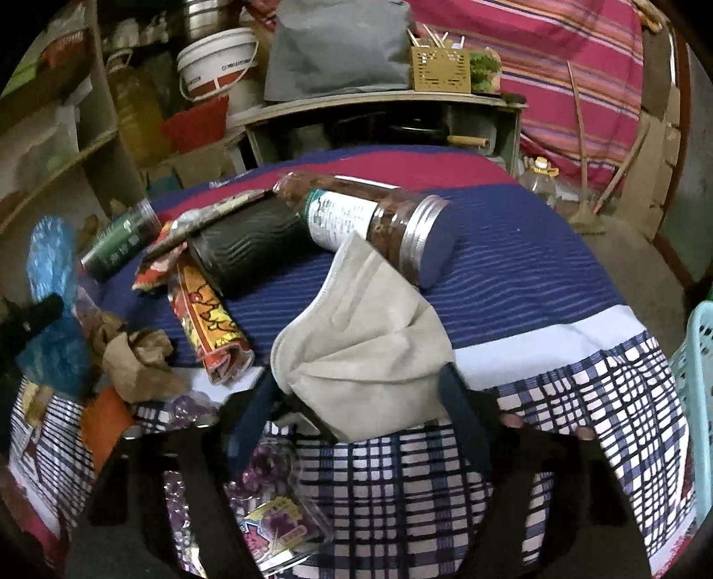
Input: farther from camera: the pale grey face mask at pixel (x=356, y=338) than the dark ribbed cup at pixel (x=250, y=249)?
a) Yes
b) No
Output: b
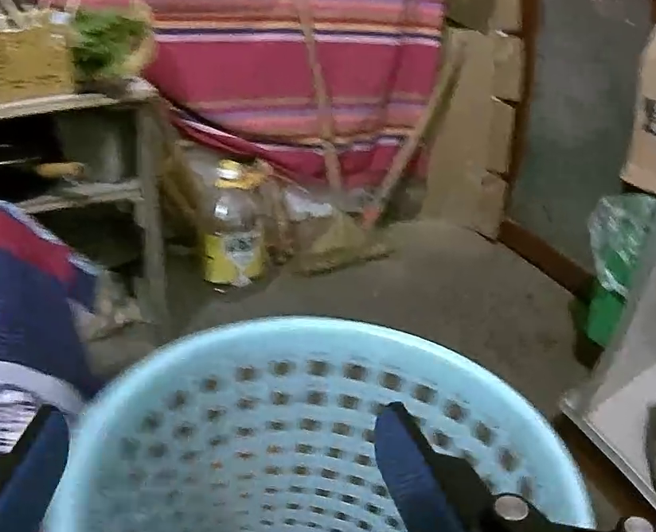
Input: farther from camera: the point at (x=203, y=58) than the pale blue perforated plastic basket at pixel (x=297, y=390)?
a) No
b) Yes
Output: b
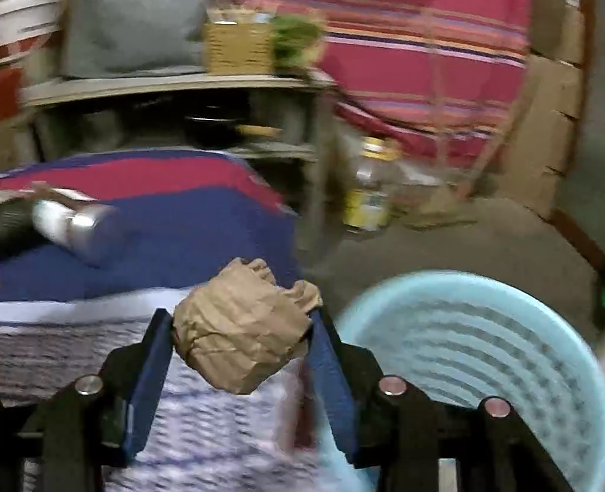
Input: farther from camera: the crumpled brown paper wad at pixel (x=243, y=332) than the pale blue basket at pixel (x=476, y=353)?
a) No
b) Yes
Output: a
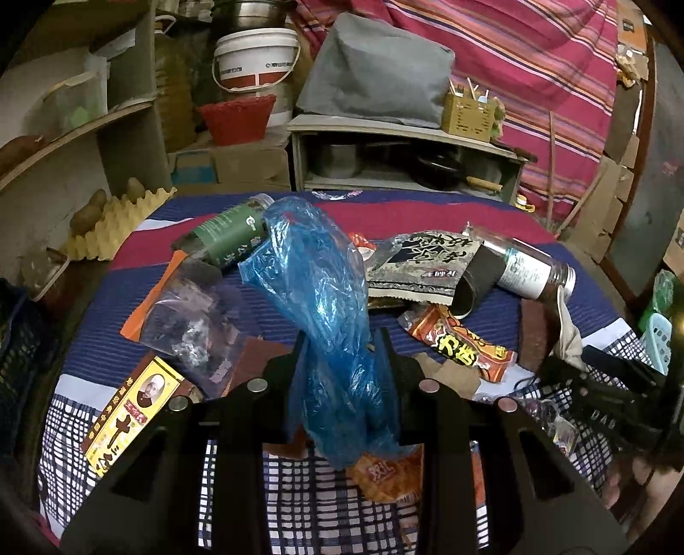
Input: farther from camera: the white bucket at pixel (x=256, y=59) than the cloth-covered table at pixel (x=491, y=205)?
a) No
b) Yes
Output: b
